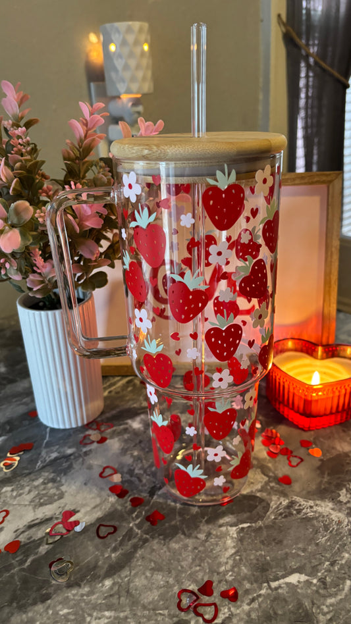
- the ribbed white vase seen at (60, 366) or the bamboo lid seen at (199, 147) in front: the bamboo lid
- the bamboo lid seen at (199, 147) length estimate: 9 centimetres
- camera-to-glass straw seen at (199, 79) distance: 43 centimetres
